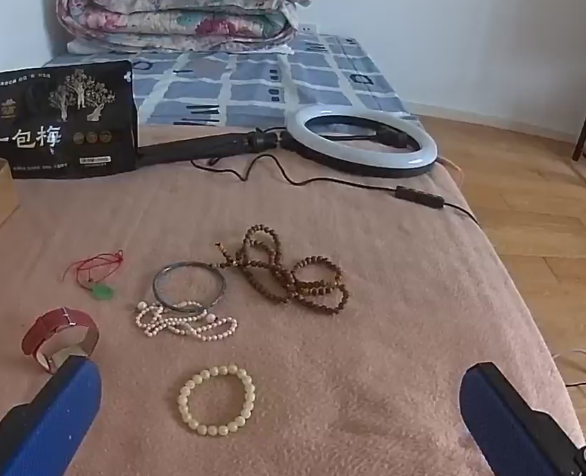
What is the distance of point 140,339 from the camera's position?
347mm

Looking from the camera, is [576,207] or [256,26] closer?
[256,26]

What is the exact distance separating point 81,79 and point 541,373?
2.111ft

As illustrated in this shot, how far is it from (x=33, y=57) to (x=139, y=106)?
0.560 m

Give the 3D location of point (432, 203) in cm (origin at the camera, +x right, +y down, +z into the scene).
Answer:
(18.9, -4.7, 56.8)

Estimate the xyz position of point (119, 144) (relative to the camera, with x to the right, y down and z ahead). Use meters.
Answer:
(-0.235, -0.127, 0.549)

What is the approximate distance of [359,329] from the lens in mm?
382

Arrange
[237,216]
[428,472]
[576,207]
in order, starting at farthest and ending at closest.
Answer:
[576,207], [237,216], [428,472]

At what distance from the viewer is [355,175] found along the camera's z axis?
2.017 ft

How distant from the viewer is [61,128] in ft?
1.726

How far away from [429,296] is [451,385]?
0.349ft

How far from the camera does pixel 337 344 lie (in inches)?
14.45

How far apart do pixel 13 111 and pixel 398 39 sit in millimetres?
1533

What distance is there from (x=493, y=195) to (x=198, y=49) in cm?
103.3

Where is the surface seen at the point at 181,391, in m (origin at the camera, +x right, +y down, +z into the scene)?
(-0.084, 0.117, 0.309)

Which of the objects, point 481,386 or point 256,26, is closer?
point 481,386

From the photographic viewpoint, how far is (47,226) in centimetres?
45.4

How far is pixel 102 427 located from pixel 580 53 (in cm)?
224.5

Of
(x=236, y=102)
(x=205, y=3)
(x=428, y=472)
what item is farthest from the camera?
(x=205, y=3)

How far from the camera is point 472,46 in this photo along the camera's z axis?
1.625 m

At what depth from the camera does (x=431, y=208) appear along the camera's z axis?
565mm

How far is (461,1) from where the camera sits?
59.31 inches

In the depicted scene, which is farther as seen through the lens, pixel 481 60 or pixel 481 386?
pixel 481 60
